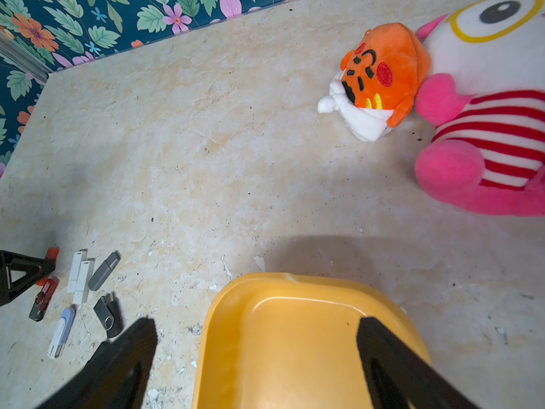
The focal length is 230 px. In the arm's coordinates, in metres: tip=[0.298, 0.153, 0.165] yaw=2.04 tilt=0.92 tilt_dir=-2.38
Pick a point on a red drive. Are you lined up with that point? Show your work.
Red drive: at (43, 297)
Where the gripper would land if lowered vertically: (302, 315)
Offset right in the picture ≈ -0.383 m
Offset up in the picture ≈ 0.016 m
Picture right, in the arm's axes = (cos(yaw), sin(yaw)) = (cos(2.04), sin(2.04)) = (-0.452, 0.892)
Picture up, in the arm's axes = (-sin(yaw), cos(yaw)) = (-0.892, -0.452)
Move = offset right × picture right + offset up × picture up = -0.383 × (-0.452, 0.892) + 0.016 × (-0.892, -0.452) = (0.159, -0.349) m
Target = tip + move = (0.298, 0.153) + (0.159, -0.349) = (0.457, -0.196) m
Length of the move = √(0.159² + (-0.349)²) = 0.384 m
Lined up (within 0.02 m)? 0.384 ≥ 0.02, so no
